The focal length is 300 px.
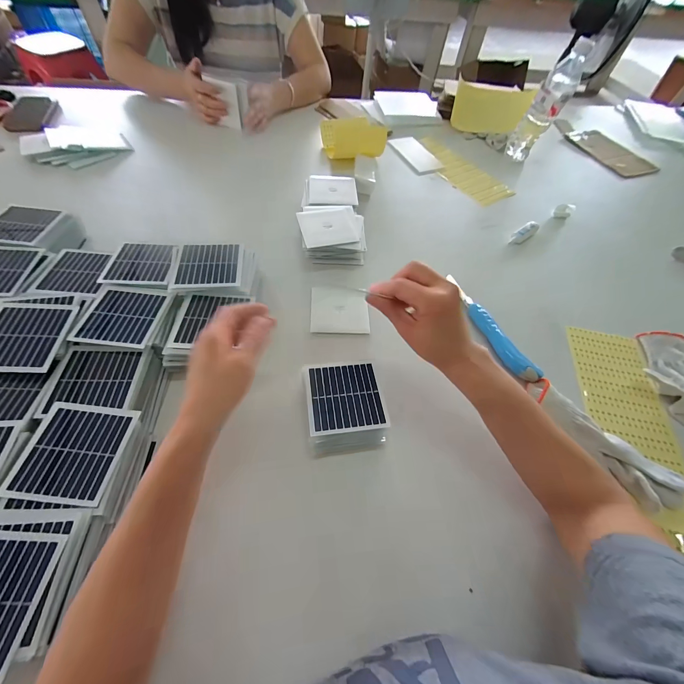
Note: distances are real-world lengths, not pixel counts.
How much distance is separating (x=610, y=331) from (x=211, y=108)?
3.710 ft

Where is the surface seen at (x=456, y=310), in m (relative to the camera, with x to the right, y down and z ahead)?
(0.107, -0.030, 0.284)

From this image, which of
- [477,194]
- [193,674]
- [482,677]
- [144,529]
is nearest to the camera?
[482,677]

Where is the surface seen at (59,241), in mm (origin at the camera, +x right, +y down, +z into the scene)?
(-432, -154, 466)

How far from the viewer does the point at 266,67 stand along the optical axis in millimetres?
922

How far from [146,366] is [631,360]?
26.79 inches

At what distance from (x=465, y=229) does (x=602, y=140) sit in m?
0.61

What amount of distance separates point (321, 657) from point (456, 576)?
0.16m

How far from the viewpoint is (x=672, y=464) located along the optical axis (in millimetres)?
374

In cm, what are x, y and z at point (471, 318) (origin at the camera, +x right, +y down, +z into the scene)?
(20.3, -3.7, 47.5)

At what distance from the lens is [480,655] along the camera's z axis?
211 millimetres

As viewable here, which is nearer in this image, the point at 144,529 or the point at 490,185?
the point at 144,529

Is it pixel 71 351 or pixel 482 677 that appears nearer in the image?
pixel 482 677

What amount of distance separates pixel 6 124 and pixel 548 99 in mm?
1222

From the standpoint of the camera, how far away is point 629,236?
0.73 meters

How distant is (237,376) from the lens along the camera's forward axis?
27.8 cm

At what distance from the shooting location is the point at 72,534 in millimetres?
257

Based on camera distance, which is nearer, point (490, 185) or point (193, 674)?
point (193, 674)

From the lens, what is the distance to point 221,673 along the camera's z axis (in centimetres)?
27.1

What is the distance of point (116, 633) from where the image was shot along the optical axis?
0.671ft

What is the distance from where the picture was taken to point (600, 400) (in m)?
0.42

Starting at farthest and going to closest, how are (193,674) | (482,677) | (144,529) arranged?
(193,674) > (144,529) > (482,677)

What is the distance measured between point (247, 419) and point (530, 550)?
0.33 meters
